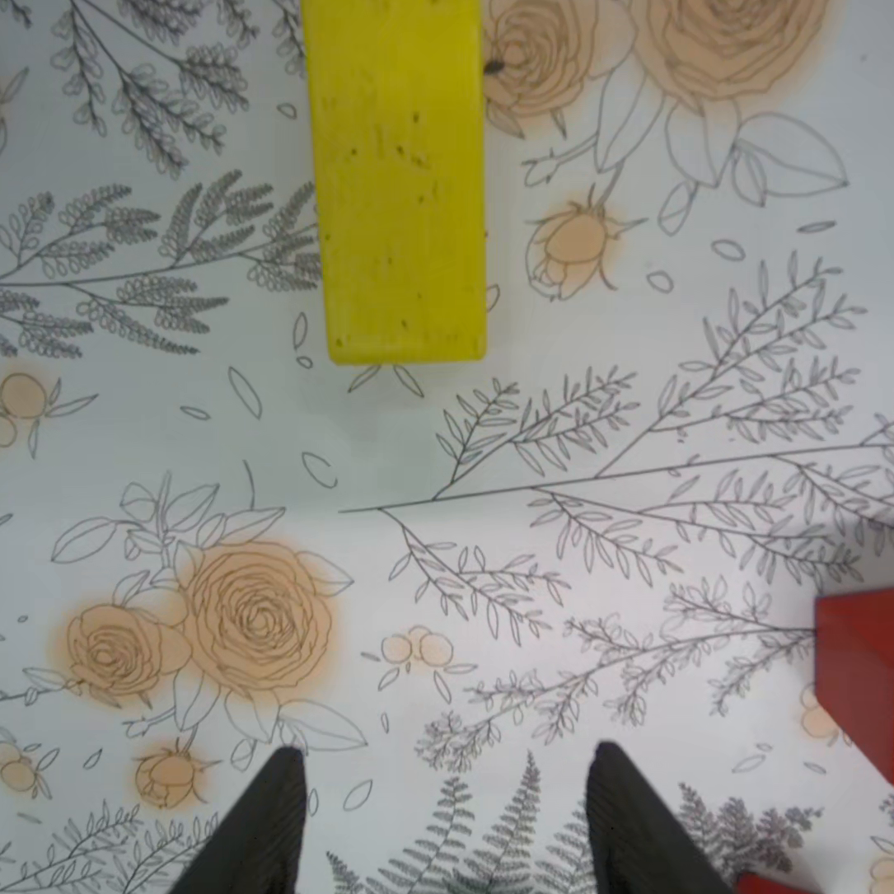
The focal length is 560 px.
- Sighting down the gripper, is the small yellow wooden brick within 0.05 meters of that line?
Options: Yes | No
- No
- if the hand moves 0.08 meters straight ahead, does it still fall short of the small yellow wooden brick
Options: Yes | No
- No
